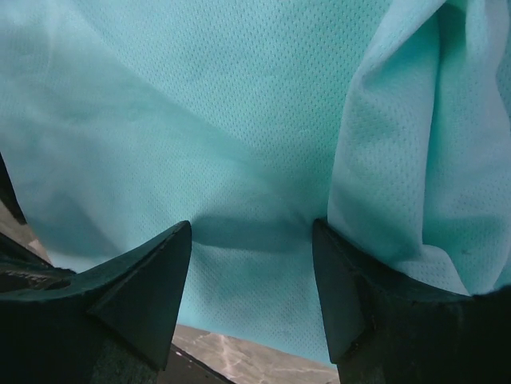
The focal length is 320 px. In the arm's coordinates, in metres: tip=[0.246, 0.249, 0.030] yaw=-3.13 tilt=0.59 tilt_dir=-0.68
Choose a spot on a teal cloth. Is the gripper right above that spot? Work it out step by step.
Teal cloth: at (152, 115)
Where the gripper would land: (250, 229)
Offset right in the image ~ -0.050 m
Offset up in the image ~ 0.049 m
Image right, in the arm's axes = (cos(yaw), sin(yaw)) = (cos(-3.13), sin(-3.13)) = (-1.000, -0.012)
Image up, in the arm's axes = (-sin(yaw), cos(yaw)) = (0.012, -1.000)
Move = offset right * image right + offset up * image up = -0.050 * (-1.000, -0.012) + 0.049 * (0.012, -1.000) = (0.051, -0.048) m
Target = tip + move = (0.246, 0.249) + (0.051, -0.048) = (0.297, 0.201) m
Distance to move = sqrt(0.051**2 + (-0.048)**2) = 0.070 m
Lined up (within 0.02 m)? 0.070 >= 0.02, so no
